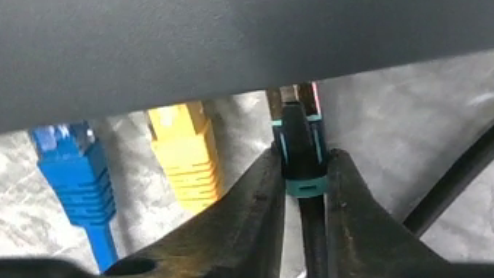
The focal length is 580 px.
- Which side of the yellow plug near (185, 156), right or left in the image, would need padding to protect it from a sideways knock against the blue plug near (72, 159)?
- left
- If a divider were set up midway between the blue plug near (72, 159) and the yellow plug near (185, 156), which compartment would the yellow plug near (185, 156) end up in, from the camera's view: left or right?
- right
